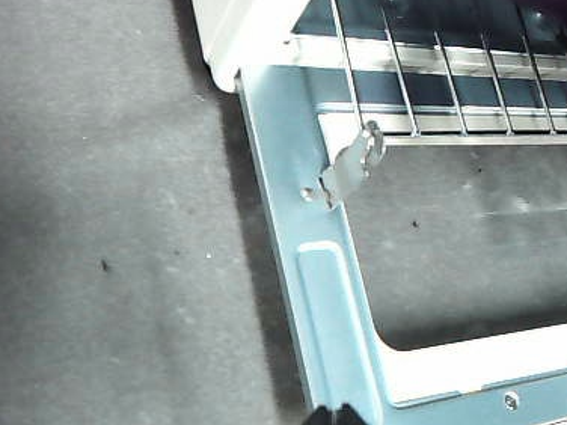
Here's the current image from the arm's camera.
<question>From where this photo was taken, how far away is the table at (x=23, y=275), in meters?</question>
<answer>0.259 m.</answer>
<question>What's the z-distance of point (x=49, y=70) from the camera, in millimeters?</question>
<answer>296 mm.</answer>
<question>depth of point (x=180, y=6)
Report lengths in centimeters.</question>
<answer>33.5 cm.</answer>
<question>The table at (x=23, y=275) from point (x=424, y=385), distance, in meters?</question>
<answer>0.155 m.</answer>
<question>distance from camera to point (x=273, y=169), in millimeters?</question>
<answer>270 mm.</answer>
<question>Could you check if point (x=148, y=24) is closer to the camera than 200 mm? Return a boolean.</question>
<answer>False</answer>
